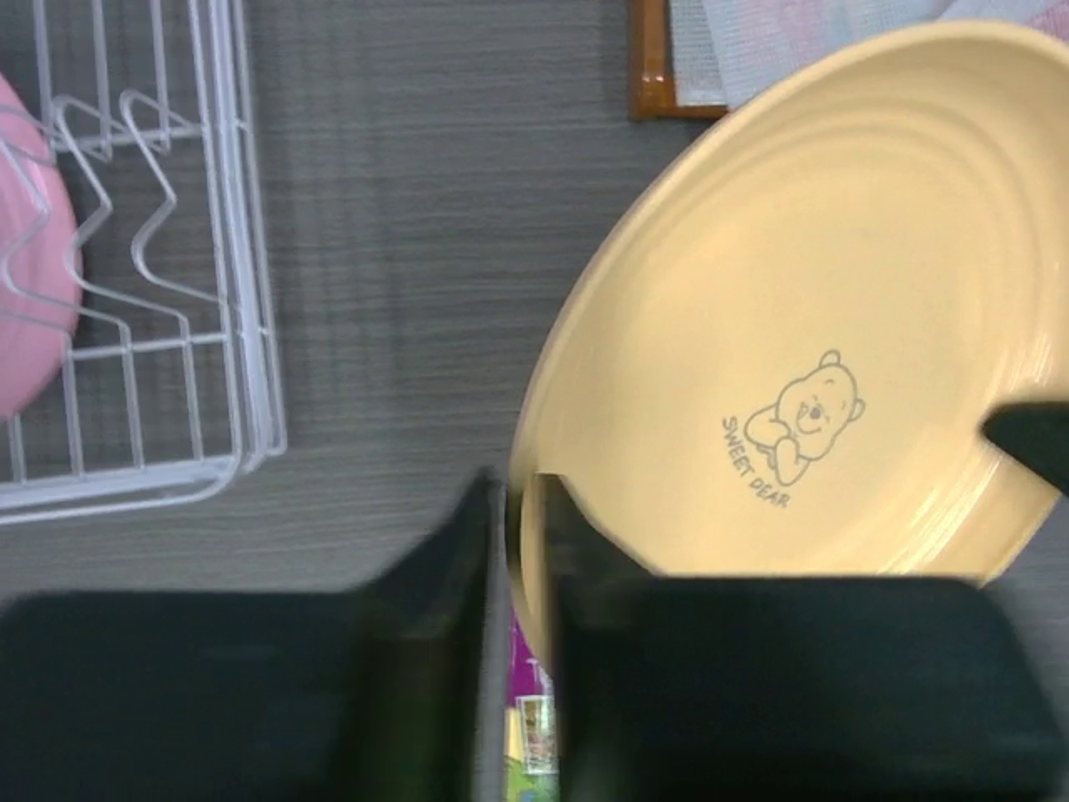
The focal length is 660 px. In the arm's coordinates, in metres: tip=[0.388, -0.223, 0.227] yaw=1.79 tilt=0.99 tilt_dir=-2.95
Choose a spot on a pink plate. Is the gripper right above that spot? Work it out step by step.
Pink plate: at (42, 268)
Going straight down, the gripper lands at: (521, 484)
Error right in the image ≈ -0.236 m
Error up in the image ≈ 0.107 m
Image right, in the arm's axes = (cos(yaw), sin(yaw)) = (cos(1.79), sin(1.79)) = (-0.217, 0.976)
Image up, in the arm's axes = (-sin(yaw), cos(yaw)) = (-0.976, -0.217)
Move = error right × image right + error up × image up = -0.236 × (-0.217, 0.976) + 0.107 × (-0.976, -0.217) = (-0.053, -0.254) m
Goal = tip + move = (0.388, -0.223) + (-0.053, -0.254) = (0.335, -0.477) m
Distance to move = √((-0.053)² + (-0.254)²) = 0.259 m
Lined up (within 0.02 m)? 0.259 ≥ 0.02, so no
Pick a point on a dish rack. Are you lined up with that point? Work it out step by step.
Dish rack: at (161, 408)
Going straight down, the gripper lands at: (521, 484)
Error right in the image ≈ -0.185 m
Error up in the image ≈ 0.038 m
Image right, in the arm's axes = (cos(yaw), sin(yaw)) = (cos(1.79), sin(1.79)) = (-0.217, 0.976)
Image up, in the arm's axes = (-sin(yaw), cos(yaw)) = (-0.976, -0.217)
Move = error right × image right + error up × image up = -0.185 × (-0.217, 0.976) + 0.038 × (-0.976, -0.217) = (0.003, -0.189) m
Goal = tip + move = (0.388, -0.223) + (0.003, -0.189) = (0.391, -0.412) m
Distance to move = √(0.003² + (-0.189)²) = 0.189 m
Lined up (within 0.02 m)? 0.189 ≥ 0.02, so no
